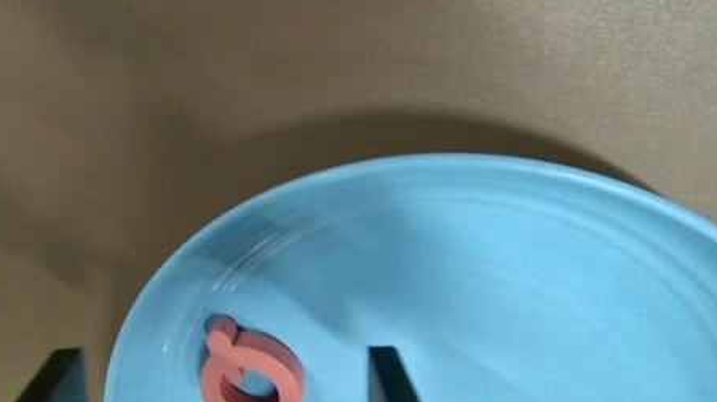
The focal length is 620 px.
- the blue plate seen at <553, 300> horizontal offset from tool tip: 3 inches right
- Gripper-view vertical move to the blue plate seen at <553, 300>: up
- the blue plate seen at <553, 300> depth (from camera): 6 inches
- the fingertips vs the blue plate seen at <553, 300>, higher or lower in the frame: lower
